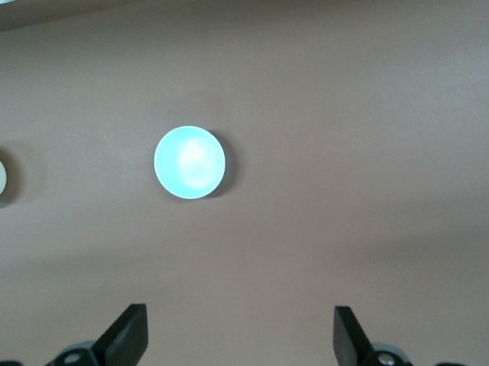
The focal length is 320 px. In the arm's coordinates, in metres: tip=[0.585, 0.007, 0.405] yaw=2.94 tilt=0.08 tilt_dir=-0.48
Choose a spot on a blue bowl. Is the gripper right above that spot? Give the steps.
Blue bowl: pixel (189, 162)
Where the gripper would land: (274, 209)
Offset right in the image ≈ -0.149 m
Offset up in the image ≈ 0.086 m
Image right, in the arm's axes = (cos(yaw), sin(yaw)) = (cos(2.94), sin(2.94)) = (-0.980, 0.200)
Image up, in the arm's axes = (-sin(yaw), cos(yaw)) = (-0.200, -0.980)
Move = offset right * image right + offset up * image up = -0.149 * (-0.980, 0.200) + 0.086 * (-0.200, -0.980) = (0.129, -0.114) m
Goal = tip + move = (0.585, 0.007) + (0.129, -0.114) = (0.714, -0.107) m
Distance to move = sqrt(0.129^2 + (-0.114)^2) = 0.172 m
Lined up (within 0.02 m)? 0.172 >= 0.02, so no
